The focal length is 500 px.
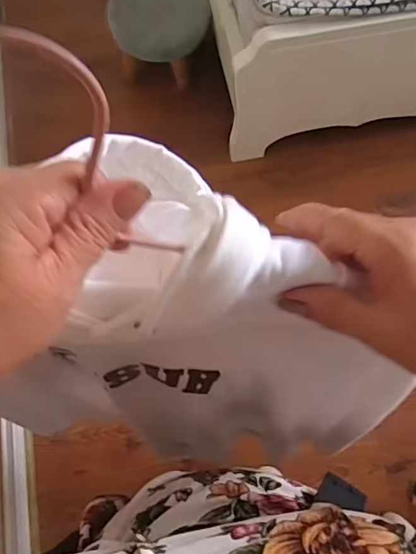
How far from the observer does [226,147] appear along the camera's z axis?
1386mm

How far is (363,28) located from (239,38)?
29.3 cm

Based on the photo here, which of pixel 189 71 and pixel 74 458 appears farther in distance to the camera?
pixel 189 71

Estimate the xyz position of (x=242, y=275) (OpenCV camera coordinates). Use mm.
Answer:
(16, -1, 235)

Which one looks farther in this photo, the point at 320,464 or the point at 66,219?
the point at 320,464

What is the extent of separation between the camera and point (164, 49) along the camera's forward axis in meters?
1.33

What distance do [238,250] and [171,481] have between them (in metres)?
0.25

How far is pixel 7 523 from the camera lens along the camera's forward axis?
1.03m

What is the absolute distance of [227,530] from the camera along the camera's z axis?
24.0cm

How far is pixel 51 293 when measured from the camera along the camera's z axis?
7.30 inches

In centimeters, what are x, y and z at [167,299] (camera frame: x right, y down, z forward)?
(-1.9, 1.0, 24.1)

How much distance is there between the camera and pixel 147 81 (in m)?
1.41

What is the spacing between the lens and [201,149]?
1406 millimetres

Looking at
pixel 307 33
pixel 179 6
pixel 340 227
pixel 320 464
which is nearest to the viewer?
pixel 340 227

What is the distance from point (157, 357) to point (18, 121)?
4.057 ft

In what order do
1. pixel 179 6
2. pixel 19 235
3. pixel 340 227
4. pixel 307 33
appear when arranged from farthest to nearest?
pixel 179 6 > pixel 307 33 > pixel 340 227 > pixel 19 235

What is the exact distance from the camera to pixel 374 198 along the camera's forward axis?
1.33 m

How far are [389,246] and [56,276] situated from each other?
0.15 metres

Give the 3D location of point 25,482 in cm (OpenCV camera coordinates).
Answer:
(-39.3, 44.1, 110.4)

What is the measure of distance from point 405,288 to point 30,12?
5.839 ft

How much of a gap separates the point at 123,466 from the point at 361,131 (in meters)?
1.06

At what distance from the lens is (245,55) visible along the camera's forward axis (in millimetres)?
1020
